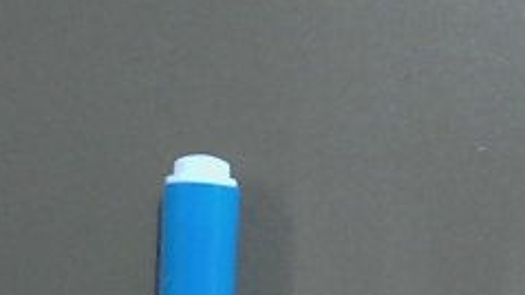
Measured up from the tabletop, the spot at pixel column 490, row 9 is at 0.0cm.
